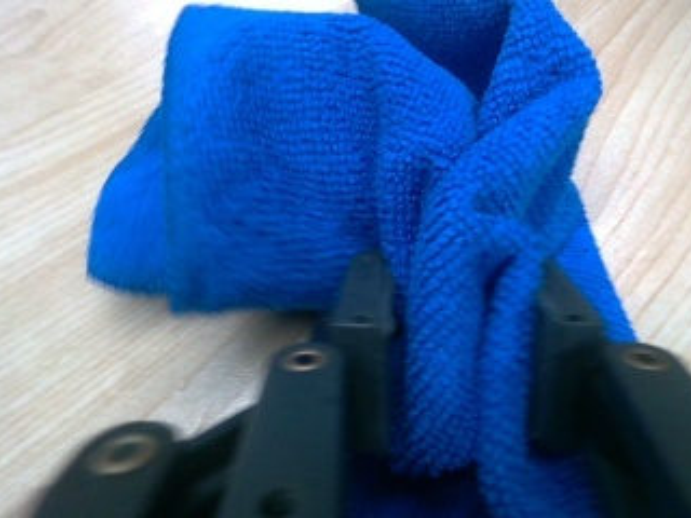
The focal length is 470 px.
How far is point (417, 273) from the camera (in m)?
0.09
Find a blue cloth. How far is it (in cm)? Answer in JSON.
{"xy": [353, 134], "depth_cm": 9.0}
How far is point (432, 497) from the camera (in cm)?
8.2
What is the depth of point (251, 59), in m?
0.09
